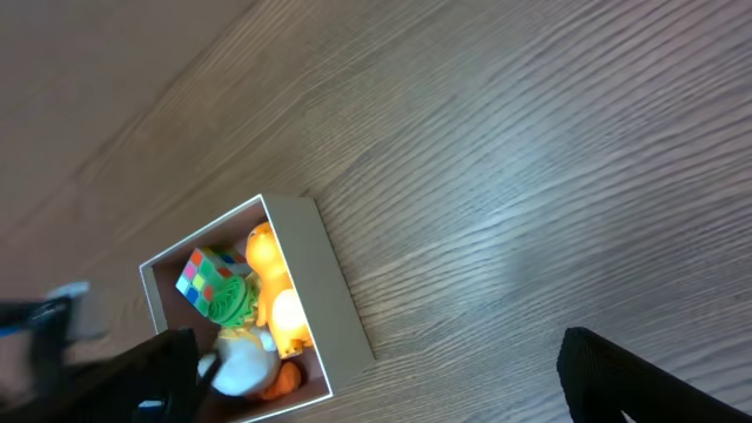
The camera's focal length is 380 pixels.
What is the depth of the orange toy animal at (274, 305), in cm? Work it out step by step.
True size ≈ 12.9 cm
Edge pixels: (249, 235), (293, 355)
Size in the image = √((293 - 249)² + (355 - 235)²) = 128 px
Distance = focal length × true size / size in the image = 380 × 12.9 / 128 = 38.3 cm
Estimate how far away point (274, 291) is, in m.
0.39
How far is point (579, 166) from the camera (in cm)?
33.2
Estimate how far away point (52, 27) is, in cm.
68.0
